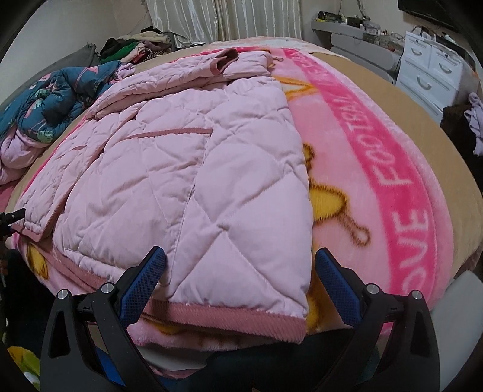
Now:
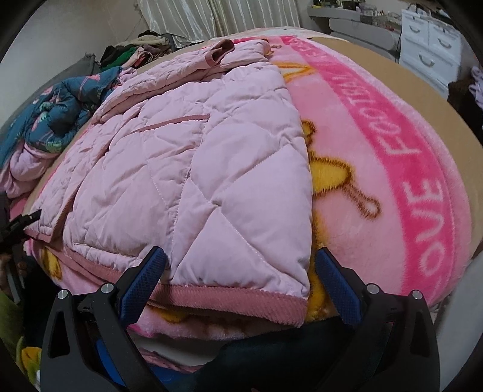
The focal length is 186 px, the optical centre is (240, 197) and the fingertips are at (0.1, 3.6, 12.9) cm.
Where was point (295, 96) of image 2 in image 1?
[297, 117]
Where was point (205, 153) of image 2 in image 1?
[209, 173]
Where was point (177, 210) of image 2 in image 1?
[180, 229]
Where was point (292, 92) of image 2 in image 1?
[293, 112]
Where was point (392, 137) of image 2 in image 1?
[386, 167]
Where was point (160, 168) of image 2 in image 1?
[162, 183]
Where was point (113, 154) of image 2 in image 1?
[110, 159]
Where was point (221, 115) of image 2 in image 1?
[224, 131]
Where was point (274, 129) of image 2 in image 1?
[278, 154]
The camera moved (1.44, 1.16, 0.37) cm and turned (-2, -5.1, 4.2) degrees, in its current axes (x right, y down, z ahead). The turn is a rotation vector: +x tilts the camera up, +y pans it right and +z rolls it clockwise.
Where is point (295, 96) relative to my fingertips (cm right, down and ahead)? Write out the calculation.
In image 1: (297, 117)
Lens distortion: too large to triangulate
Depth ≈ 21.6 cm
Right of the camera ≈ 7.6 cm
Down from the camera ≈ -13.7 cm
From the fingertips = (right, down, depth) - fingertips = (7.6, -13.7, 21.6) - (0.1, 3.6, 12.9) = (7.5, -17.3, 8.7) cm
Would the fingertips close on that exact spot? no
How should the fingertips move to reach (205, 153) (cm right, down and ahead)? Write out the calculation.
In image 1: (209, 173)
Lens distortion: small
Without the rotation = (209, 173) rotated by (2, 5.1, -4.2) degrees = (224, 168)
Shift in x = 224 - 205 = 19 px
Pixels from centre = 224 - 240 = -16 px
Depth = (focal length · move right - pixels from centre · move ahead) / shift = (186 · 1.44 - (-16) · 0.37) / 19 = (267.84 - (-5.92)) / 19 = 273.76 / 19 = 14.4 cm
Right of the camera ≈ -2.8 cm
Down from the camera ≈ -3.6 cm
From the fingertips = (right, down, depth) - fingertips = (-2.8, -3.6, 14.4) - (0.1, 3.6, 12.9) = (-2.9, -7.2, 1.5) cm
Would the fingertips close on that exact spot? no
